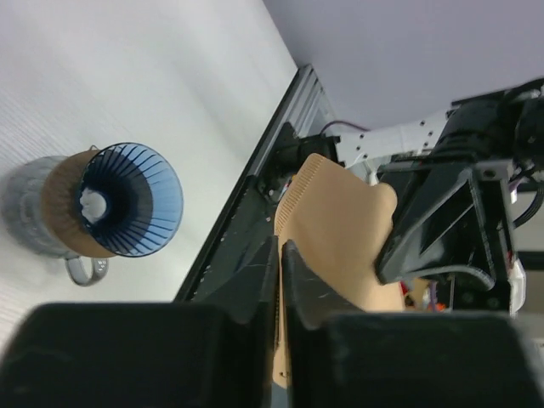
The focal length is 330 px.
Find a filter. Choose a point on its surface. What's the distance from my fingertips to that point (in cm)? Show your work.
Where the fingertips would meet: pixel (278, 247), depth ~ 14.9 cm
Filter: pixel (129, 195), depth ~ 32.6 cm
Ahead = object depth - fingertip depth = 32.6 - 14.9 = 17.7 cm
Right of the fingertips ~ -14.5 cm
Down from the fingertips ~ -2.8 cm
Straight-line distance = sqrt(ahead**2 + right**2 + down**2) = sqrt(17.7**2 + (-14.5)**2 + (-2.8)**2) = 23.1 cm
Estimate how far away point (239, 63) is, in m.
0.63
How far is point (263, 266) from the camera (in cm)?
10.6
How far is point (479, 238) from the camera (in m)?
0.21
